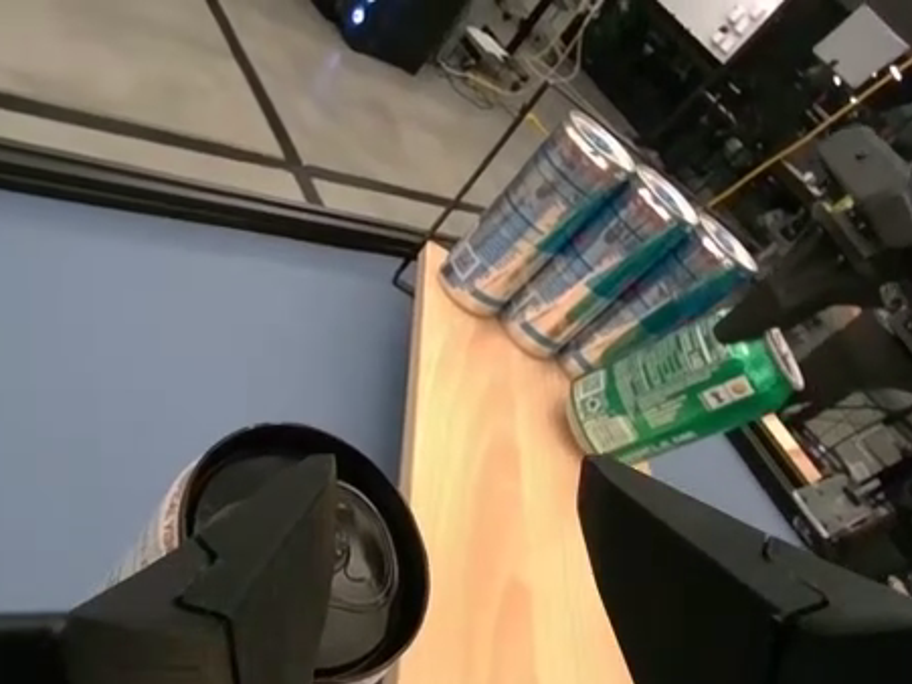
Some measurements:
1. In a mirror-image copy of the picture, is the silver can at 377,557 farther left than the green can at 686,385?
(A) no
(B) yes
(A)
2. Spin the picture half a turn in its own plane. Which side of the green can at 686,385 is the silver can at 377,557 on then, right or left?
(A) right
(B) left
(A)
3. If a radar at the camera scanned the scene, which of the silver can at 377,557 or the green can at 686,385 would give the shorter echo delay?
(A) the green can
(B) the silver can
(B)
